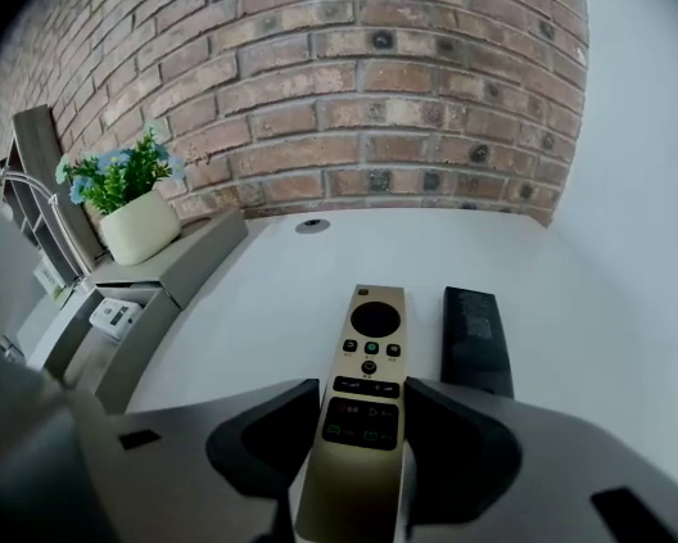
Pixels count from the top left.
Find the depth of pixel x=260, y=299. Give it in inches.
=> The depth is 8 inches.
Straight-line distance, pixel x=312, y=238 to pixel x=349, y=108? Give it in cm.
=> My estimate is 22 centimetres.
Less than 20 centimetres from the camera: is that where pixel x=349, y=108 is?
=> No
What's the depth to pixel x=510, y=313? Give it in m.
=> Roughly 0.15 metres.
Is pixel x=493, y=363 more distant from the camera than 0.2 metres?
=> No
